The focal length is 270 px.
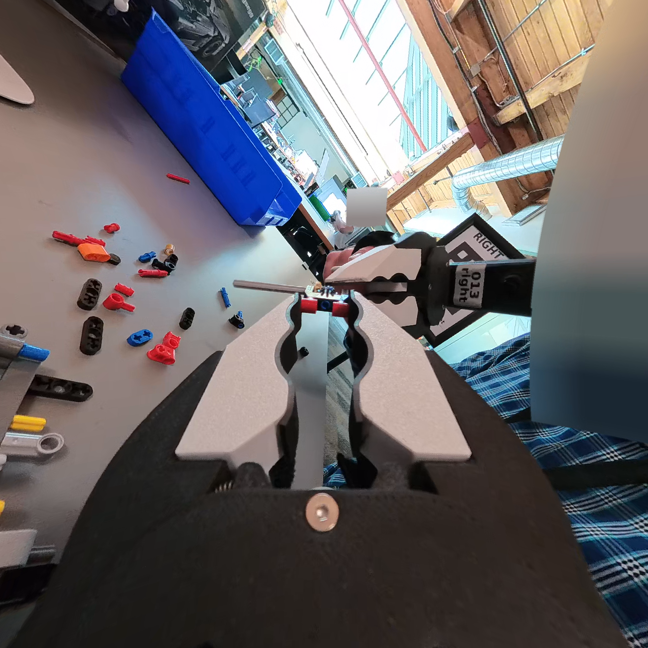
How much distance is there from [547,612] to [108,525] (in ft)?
0.240

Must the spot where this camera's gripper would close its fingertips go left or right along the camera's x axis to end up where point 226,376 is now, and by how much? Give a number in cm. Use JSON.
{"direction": "left", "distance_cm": 3.0}

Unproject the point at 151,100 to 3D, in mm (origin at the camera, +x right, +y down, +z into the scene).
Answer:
(-261, -339, 412)

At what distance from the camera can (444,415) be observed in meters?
0.071

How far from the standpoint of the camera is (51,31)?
0.315 meters

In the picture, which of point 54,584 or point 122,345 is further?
point 122,345

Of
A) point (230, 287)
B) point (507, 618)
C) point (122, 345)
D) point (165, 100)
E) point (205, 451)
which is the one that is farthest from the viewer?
point (165, 100)

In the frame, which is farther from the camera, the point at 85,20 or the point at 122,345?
the point at 85,20

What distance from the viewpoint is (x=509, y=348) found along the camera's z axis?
35.0 cm

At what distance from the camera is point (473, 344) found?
10.739 feet

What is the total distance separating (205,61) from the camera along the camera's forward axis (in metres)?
0.557

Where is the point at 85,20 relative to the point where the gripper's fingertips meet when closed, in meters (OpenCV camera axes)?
(-0.362, -0.446, 0.261)

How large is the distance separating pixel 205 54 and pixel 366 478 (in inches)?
30.97

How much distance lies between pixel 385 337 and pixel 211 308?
20.2cm

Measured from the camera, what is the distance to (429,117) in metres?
4.470

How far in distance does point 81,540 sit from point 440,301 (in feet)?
0.888

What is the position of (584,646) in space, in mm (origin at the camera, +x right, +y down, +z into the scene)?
(35, 43, 36)

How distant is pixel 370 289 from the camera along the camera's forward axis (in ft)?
0.738

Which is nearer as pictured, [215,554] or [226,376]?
[215,554]

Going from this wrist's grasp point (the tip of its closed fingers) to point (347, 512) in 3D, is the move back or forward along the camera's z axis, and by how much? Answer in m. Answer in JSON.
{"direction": "back", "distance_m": 0.102}

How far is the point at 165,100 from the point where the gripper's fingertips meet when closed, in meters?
0.477

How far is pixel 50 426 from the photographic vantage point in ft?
0.366

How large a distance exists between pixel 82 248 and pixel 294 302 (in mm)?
149

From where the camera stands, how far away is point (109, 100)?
0.336m

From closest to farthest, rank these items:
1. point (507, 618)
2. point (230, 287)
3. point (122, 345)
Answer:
point (507, 618)
point (122, 345)
point (230, 287)

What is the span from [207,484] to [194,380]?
0.110 feet

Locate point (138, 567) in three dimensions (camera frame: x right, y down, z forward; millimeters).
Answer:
(-29, 38, 43)
